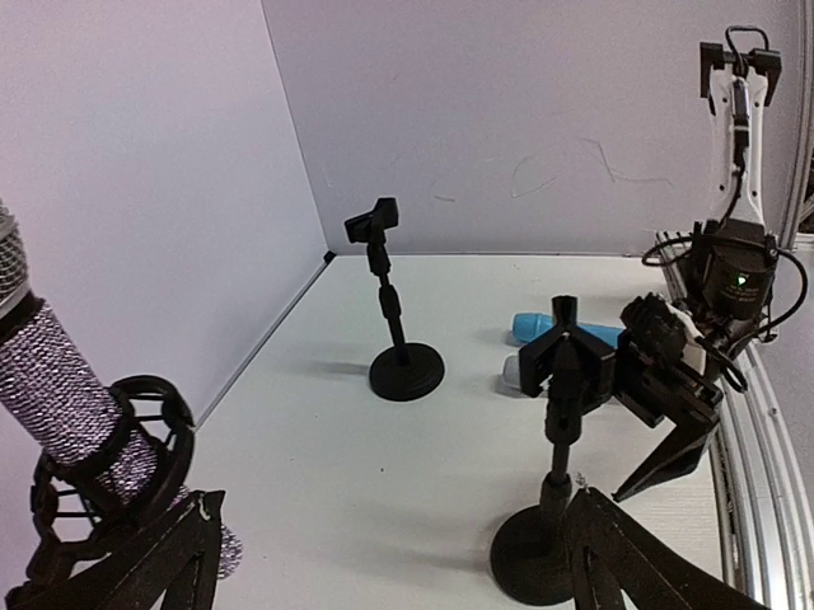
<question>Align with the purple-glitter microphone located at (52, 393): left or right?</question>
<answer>Left.</answer>
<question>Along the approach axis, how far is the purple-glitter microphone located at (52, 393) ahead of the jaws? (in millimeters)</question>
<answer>34 mm.</answer>
